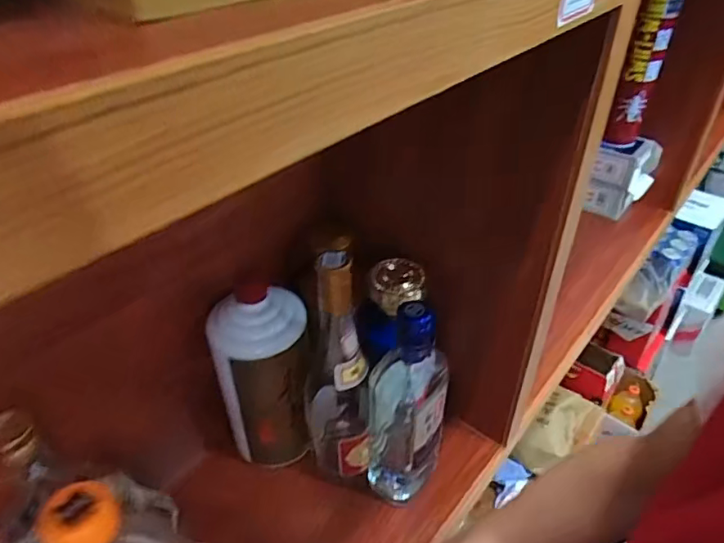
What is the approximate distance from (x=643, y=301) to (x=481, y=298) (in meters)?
1.049

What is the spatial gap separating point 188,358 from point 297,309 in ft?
0.472

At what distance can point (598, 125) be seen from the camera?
1.247 ft

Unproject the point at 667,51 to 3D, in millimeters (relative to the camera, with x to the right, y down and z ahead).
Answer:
(487, -351, 833)

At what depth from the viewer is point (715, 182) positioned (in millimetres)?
1921

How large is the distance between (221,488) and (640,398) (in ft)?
4.693

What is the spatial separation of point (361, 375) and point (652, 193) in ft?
2.513

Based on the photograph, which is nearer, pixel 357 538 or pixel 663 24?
pixel 357 538

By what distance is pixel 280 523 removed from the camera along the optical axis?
52.1 centimetres

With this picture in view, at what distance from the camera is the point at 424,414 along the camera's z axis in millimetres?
483

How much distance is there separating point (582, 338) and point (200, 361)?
0.503 meters

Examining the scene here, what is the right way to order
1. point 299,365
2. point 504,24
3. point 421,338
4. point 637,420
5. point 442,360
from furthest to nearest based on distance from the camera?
point 637,420, point 299,365, point 442,360, point 421,338, point 504,24

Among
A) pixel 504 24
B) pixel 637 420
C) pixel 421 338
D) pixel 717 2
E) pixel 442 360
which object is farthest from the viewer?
pixel 637 420

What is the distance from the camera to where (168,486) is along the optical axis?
51.4cm

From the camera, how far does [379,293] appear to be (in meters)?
0.491

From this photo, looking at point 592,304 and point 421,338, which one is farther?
point 592,304

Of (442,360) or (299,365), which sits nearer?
(442,360)

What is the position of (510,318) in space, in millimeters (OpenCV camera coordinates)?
(176, 56, 624)

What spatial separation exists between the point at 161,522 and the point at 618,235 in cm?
89.2

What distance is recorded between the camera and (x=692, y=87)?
34.91 inches

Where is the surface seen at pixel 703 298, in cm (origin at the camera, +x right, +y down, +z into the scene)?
(130.9, 10.2, 201.2)

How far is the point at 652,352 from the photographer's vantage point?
1.779 meters

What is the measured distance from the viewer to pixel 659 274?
4.841ft
